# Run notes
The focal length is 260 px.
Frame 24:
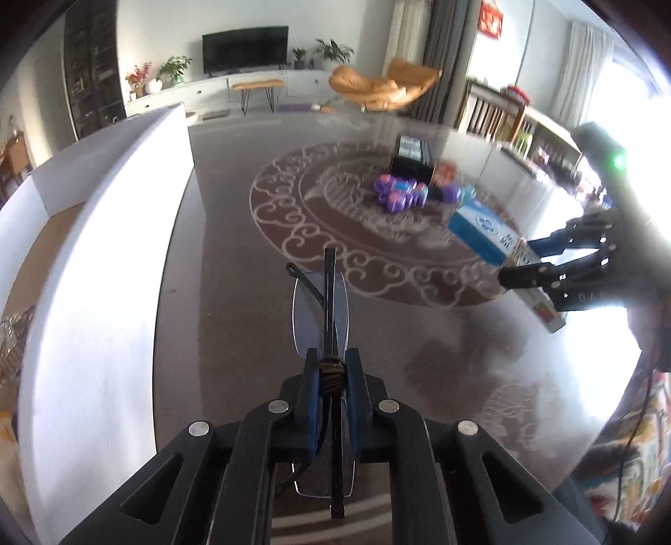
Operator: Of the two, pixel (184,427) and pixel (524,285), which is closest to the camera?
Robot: pixel (184,427)
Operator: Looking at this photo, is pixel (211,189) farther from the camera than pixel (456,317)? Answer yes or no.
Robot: yes
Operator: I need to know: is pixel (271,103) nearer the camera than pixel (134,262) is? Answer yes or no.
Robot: no
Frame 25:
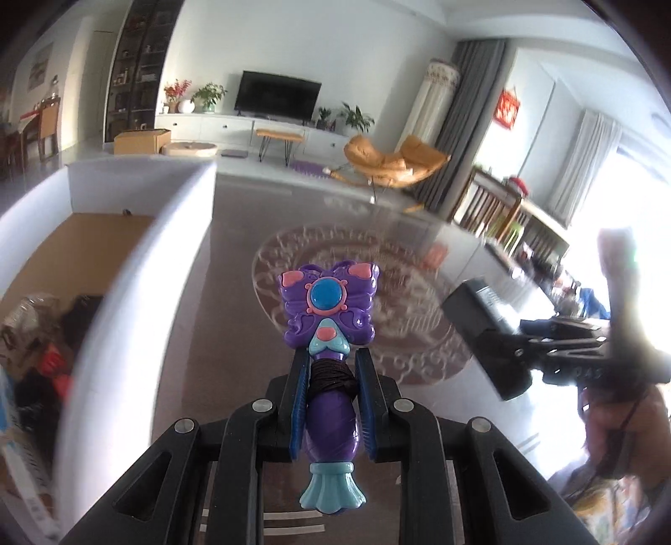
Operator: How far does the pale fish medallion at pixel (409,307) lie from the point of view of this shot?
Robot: approx. 36.9 centimeters
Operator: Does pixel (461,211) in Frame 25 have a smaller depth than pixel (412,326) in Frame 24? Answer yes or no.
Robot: no
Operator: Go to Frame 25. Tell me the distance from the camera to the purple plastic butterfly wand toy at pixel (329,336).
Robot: approx. 10.9 centimeters
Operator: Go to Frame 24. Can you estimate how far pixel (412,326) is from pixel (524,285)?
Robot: approx. 9.9 centimeters
